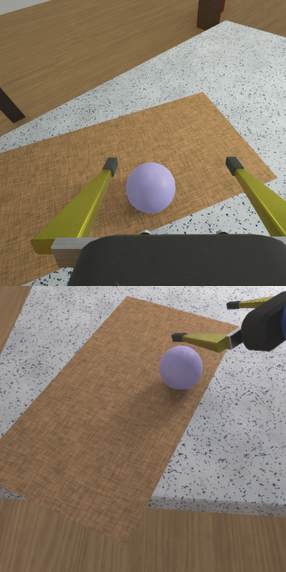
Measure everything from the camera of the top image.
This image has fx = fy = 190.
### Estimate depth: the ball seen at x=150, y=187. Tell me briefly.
The range from the camera to the ball seen at x=150, y=187 is 0.200 m.

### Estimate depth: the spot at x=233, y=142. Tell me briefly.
The range from the camera to the spot at x=233, y=142 is 0.288 m.

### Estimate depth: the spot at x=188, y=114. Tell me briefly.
The range from the camera to the spot at x=188, y=114 is 0.339 m.

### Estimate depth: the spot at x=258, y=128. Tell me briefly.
The range from the camera to the spot at x=258, y=128 is 0.298 m.

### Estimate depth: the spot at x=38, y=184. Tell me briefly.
The range from the camera to the spot at x=38, y=184 is 0.290 m.

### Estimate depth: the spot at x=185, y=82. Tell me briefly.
The range from the camera to the spot at x=185, y=82 is 0.400 m.

